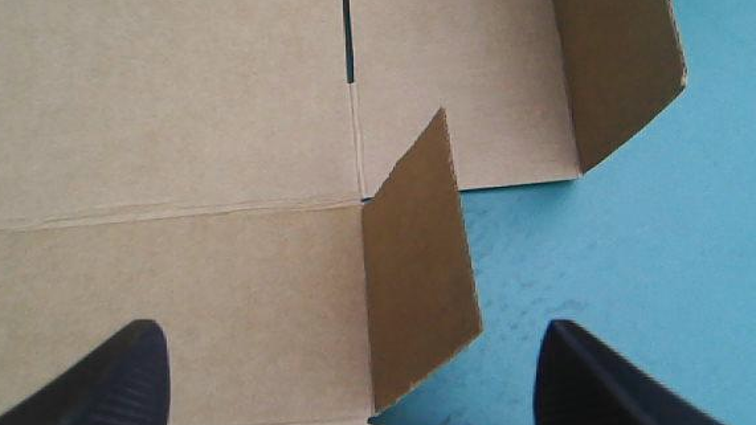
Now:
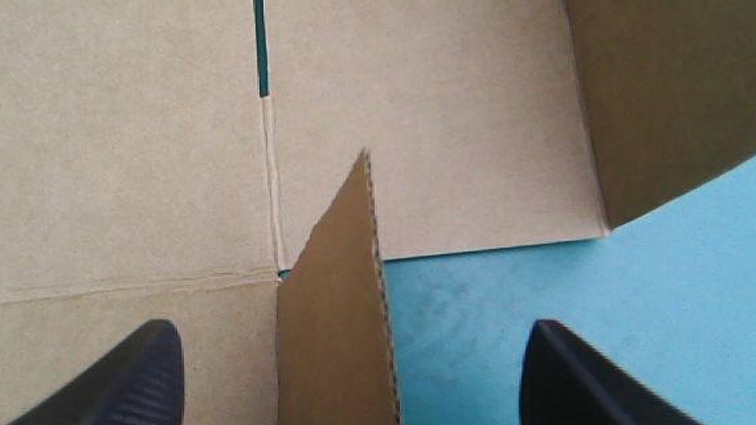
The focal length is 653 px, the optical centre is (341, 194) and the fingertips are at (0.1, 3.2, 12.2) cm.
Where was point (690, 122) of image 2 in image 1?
[626, 97]
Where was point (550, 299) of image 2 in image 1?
[542, 220]
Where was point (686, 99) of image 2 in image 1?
[625, 84]
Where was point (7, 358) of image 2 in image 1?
[181, 251]
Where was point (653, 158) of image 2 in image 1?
[608, 126]
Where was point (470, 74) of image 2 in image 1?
[493, 71]
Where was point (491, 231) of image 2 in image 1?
[504, 174]
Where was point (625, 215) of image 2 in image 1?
[591, 163]
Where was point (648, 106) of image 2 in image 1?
[605, 89]
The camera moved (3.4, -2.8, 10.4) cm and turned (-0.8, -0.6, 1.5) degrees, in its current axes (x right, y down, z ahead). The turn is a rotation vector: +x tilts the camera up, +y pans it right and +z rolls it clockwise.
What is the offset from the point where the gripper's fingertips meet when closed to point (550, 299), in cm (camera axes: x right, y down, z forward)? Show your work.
Same point in image 1: (542, 220)
Lens distortion: small
Without the rotation = (542, 220) rotated by (0.8, 0.6, -1.5) degrees = (550, 206)
Parallax in y = 206 - 299 = -93 px
Pixels from centre = 206 - 194 = 12 px
Depth = (focal length * move down - pixels from centre * move ahead) / parallax = (653 * (-2.8) - 12 * 10.4) / (-93) = (-1828.4 - 124.8) / (-93) = -1953.2 / (-93) = 21.0 cm
Right of the camera = (x - centre x) * depth / focal length = (550 - 341) * 21.0 / 653 = 6.7 cm
Down from the camera = (y - centre y) * depth / focal length = (299 - 194) * 21.0 / 653 = 3.4 cm
Offset = (right, down, depth) - fingertips = (6.7, 3.4, 21.0) - (0.1, 3.2, 12.2) = (6.6, 0.2, 8.8) cm
Is that point where the fingertips would close? no
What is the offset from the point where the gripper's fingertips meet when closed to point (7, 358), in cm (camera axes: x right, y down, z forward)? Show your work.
Same point in image 1: (181, 251)
Lens distortion: small
Without the rotation = (181, 251) rotated by (0.8, 0.6, -1.5) degrees = (190, 246)
Parallax in x = 190 - 7 = 183 px
Pixels from centre = 190 - 341 = -151 px
Depth = (focal length * move right - pixels from centre * move ahead) / parallax = (653 * 3.4 - (-151) * 10.4) / 183 = (2220.2 - (-1570.4)) / 183 = 3790.6 / 183 = 20.7 cm
Right of the camera = (x - centre x) * depth / focal length = (7 - 341) * 20.7 / 653 = -10.6 cm
Down from the camera = (y - centre y) * depth / focal length = (358 - 194) * 20.7 / 653 = 5.2 cm
Offset = (right, down, depth) - fingertips = (-10.6, 5.2, 20.7) - (0.1, 3.2, 12.2) = (-10.7, 2.0, 8.5) cm
Is that point where the fingertips would close? no
